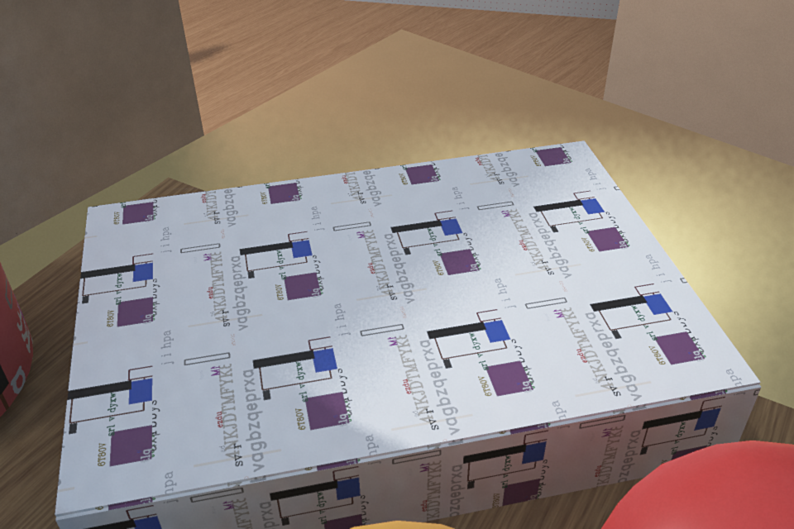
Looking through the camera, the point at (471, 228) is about 28.9 centimeters away.
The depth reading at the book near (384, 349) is 24.6 centimeters.
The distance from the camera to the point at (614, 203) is 29.9 centimeters.
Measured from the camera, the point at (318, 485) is 21.9 centimeters away.
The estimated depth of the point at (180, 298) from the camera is 26.4 centimeters.
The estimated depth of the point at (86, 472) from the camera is 21.4 centimeters.
